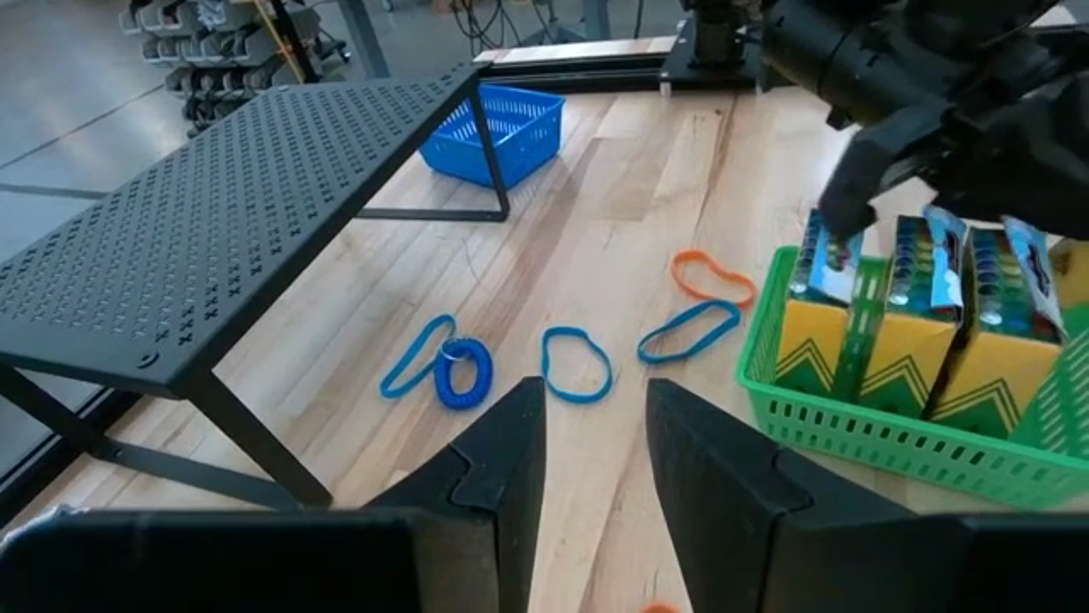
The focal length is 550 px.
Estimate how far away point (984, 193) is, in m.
0.25
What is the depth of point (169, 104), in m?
3.62
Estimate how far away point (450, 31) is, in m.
3.61
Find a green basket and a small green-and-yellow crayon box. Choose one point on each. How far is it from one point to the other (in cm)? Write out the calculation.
Green basket: at (1026, 470), depth ≈ 22.7 cm
Small green-and-yellow crayon box: at (826, 266), depth ≈ 24.9 cm
Offset across the image ≈ 11.3 cm
Depth offset = 24.9 - 22.7 = 2.2 cm
Distance = √(offset across the image² + depth offset²) = √(11.3² + 2.2²) = 11.5 cm
